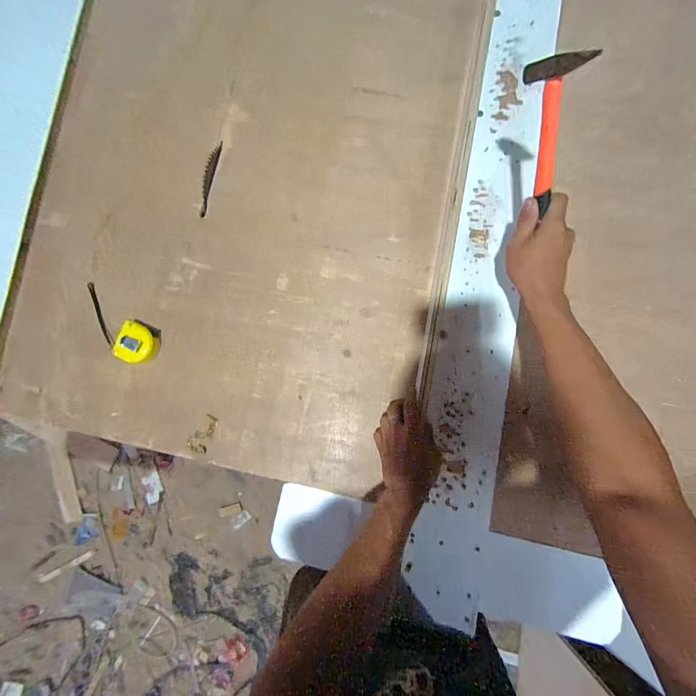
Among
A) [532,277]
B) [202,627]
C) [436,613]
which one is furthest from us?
[202,627]

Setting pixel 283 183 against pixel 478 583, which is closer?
pixel 478 583

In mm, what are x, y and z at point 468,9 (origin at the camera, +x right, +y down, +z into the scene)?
(237, -667, 649)

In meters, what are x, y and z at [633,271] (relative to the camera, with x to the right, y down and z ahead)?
(0.492, -0.132, 0.568)

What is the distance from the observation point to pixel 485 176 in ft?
1.92

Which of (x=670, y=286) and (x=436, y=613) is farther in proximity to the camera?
(x=670, y=286)

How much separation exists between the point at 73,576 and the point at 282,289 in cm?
166.0

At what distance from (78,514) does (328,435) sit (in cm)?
149.2

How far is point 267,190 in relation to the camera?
615 mm

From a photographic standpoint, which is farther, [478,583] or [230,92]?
[230,92]

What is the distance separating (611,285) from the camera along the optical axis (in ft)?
1.89

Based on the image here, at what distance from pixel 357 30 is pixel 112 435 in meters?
0.90

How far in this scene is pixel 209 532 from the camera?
133.8cm

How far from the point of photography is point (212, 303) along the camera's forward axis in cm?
59.9

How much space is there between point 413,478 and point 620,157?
661 mm

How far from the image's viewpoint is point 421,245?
0.59 metres

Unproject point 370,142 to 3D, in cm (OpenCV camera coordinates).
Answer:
(4.3, -38.9, 62.4)

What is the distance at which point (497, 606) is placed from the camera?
1.597 feet

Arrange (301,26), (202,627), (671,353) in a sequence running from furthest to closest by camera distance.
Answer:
(202,627) > (301,26) > (671,353)

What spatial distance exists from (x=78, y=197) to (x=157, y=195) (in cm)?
16.1

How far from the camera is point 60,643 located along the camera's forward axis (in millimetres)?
1393

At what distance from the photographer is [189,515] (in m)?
1.36

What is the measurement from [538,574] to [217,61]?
3.515 feet
